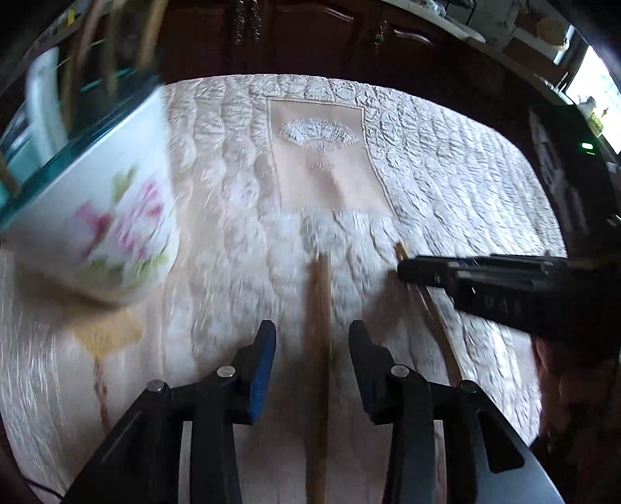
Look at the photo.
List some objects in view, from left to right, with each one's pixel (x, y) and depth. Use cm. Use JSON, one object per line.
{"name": "wooden chopstick", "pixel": [317, 337], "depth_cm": 13.9}
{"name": "wooden chopstick", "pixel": [436, 322], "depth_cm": 15.7}

